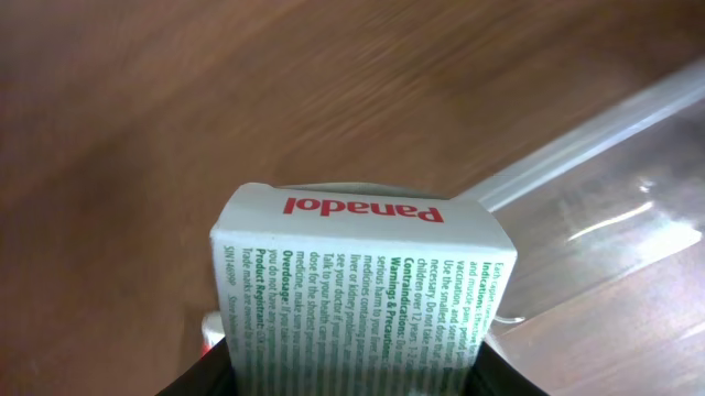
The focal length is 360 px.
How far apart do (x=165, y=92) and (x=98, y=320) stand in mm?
197

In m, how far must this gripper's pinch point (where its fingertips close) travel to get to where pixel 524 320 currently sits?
0.227

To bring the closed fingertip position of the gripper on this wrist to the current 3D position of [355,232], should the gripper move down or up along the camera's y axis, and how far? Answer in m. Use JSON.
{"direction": "up", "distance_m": 0.028}

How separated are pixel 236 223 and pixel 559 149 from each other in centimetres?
26.3

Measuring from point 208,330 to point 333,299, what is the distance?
232mm

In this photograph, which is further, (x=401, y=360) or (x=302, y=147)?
(x=302, y=147)

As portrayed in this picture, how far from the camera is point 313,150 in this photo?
10.73 inches

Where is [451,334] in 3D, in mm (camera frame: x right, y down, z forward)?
(18, 26, 68)

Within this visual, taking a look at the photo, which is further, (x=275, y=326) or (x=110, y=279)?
(x=110, y=279)

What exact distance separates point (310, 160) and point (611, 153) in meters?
0.221

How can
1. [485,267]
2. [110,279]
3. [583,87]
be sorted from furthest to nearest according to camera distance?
1. [110,279]
2. [583,87]
3. [485,267]

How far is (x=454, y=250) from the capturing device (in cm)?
6.2

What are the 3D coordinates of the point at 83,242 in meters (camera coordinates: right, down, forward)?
(-0.223, 0.036, 0.291)

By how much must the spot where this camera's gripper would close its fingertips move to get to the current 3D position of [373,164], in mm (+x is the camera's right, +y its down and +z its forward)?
(16, -60, 175)

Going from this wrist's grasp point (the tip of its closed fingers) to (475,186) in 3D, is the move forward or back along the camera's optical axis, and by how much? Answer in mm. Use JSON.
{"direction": "forward", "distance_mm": 170}

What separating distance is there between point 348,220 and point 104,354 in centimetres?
33.5

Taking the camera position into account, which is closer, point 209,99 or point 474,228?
point 474,228

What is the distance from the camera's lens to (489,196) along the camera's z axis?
265 mm

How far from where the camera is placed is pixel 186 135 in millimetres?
278

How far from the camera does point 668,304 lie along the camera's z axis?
0.263 meters

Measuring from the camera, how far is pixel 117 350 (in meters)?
0.296

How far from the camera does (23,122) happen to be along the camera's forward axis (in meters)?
0.287

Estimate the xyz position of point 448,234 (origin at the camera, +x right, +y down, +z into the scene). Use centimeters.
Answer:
(1.7, 0.7, 6.5)

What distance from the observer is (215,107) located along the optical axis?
0.275 metres

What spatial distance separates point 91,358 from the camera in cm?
29.8

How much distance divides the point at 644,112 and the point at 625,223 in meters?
0.081

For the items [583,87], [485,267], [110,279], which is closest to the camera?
[485,267]
